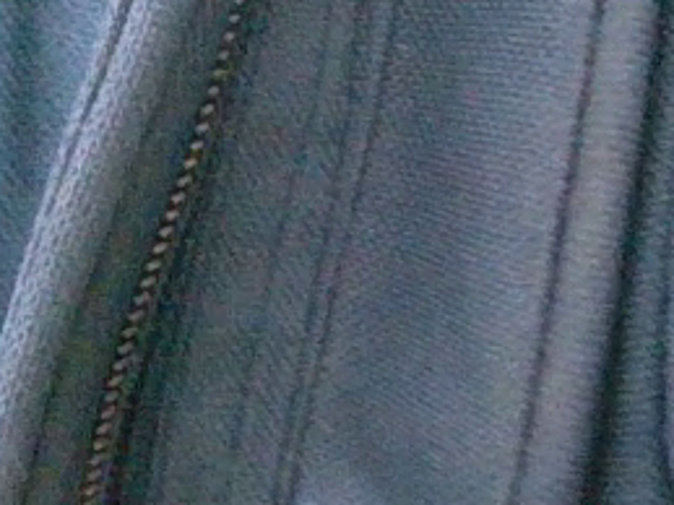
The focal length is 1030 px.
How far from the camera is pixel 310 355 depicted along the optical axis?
0.10 meters

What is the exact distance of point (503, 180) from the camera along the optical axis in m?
0.09

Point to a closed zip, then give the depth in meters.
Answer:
[134,331], 0.100 meters

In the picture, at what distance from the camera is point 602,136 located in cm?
8.5

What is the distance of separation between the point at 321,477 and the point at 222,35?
42mm

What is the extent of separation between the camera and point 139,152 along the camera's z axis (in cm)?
9.3

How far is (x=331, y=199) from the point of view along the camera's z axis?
0.10 m

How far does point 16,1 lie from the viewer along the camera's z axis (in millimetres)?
102

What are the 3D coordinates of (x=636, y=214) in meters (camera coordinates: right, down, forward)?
(0.026, -0.003, 0.087)

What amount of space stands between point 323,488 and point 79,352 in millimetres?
26

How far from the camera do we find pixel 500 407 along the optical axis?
9.1cm

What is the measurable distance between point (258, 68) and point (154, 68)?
1.1 cm

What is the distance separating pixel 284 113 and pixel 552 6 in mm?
27

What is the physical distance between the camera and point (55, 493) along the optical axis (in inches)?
3.98

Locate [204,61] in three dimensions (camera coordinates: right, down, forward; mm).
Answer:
(-12, -17, 94)
